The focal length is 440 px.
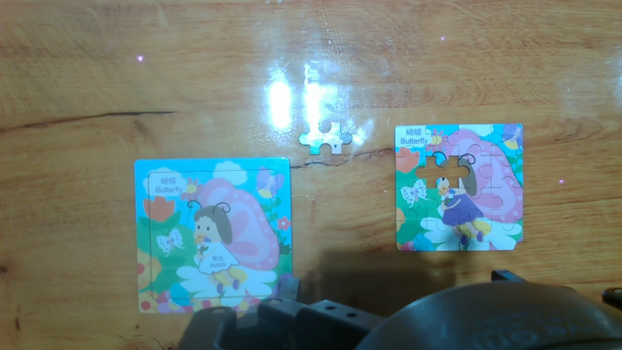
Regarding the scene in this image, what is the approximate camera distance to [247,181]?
1.394ft

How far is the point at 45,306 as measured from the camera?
16.95 inches

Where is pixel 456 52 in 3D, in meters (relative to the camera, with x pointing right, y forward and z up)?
(0.133, 0.423, 0.119)

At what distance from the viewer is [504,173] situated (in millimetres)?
423

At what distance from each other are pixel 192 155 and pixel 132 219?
0.280 feet

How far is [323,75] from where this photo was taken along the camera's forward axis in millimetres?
425

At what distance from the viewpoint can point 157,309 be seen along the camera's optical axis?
1.402ft

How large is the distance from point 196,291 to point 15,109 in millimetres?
249

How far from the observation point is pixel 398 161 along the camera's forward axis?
1.389 ft

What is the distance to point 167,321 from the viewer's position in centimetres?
42.9

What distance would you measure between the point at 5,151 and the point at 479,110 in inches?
18.13

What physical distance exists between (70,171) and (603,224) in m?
0.518

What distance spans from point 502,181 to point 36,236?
454 mm

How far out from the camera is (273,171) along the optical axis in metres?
0.425

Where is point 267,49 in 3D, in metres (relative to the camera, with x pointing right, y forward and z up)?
(-0.048, 0.424, 0.123)

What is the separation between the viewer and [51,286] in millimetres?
430

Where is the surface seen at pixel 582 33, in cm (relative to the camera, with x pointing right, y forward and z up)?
(25.4, 42.2, 13.7)

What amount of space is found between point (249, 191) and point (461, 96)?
0.223 metres
